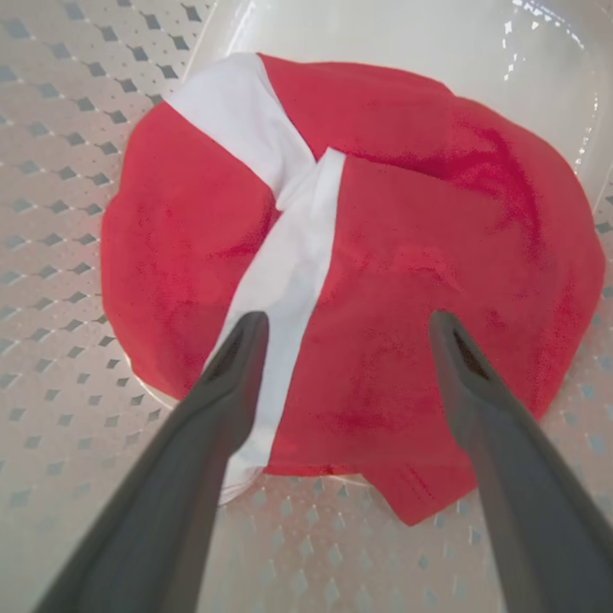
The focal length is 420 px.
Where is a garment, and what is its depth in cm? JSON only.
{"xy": [338, 201], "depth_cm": 14.5}
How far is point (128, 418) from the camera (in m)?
0.18
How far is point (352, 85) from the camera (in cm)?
15.5
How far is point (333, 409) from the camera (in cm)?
14.9
